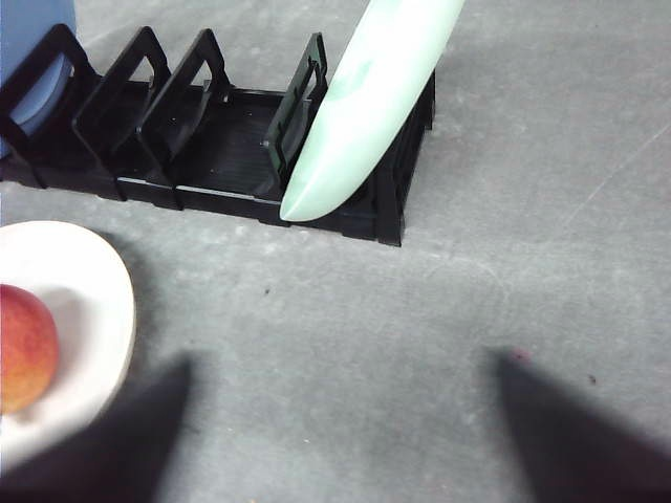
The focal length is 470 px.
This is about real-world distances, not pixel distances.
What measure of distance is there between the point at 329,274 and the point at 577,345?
0.490 feet

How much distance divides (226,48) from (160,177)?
18.3cm

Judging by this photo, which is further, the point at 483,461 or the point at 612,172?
the point at 612,172

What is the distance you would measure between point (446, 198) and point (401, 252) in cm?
5.2

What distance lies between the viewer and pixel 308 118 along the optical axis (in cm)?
34.9

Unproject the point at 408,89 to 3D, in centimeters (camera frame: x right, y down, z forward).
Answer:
(2.7, -6.7, 19.9)

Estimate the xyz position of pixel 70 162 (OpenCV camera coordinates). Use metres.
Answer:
(-0.218, -0.070, 0.380)

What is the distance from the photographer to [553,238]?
0.296m

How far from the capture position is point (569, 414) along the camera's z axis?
0.093m

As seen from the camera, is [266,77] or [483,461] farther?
[266,77]

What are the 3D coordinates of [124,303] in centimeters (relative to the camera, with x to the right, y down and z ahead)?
(-14.3, 3.5, 30.9)

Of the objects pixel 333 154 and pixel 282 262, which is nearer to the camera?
pixel 333 154

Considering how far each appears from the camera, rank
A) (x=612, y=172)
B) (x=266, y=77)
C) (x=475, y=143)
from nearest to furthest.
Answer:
(x=612, y=172) → (x=475, y=143) → (x=266, y=77)

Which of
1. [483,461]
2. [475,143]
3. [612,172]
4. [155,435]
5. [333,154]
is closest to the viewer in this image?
[155,435]

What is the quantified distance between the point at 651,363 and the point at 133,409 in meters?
0.257

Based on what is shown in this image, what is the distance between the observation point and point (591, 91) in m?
0.352

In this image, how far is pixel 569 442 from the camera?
0.299ft

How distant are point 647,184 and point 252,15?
382mm

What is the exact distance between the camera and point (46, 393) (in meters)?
0.296

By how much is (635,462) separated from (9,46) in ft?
1.390

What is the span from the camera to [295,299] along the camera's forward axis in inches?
11.89

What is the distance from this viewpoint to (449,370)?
26.4cm

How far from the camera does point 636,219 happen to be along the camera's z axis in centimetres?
29.3
